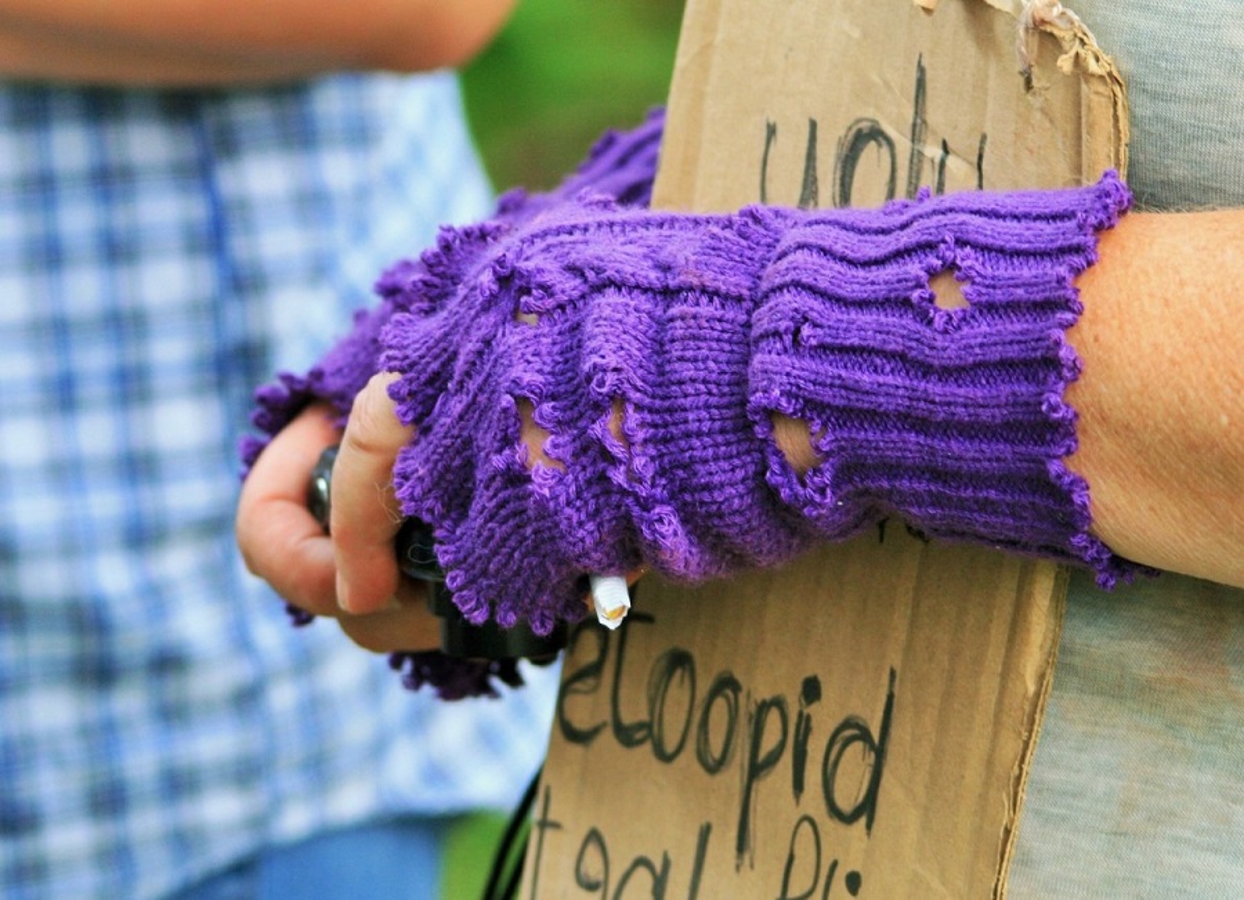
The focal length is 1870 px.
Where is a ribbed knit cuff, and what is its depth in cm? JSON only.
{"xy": [937, 367], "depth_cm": 40.4}
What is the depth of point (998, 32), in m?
0.45
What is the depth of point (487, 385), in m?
0.44
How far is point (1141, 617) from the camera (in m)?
0.44
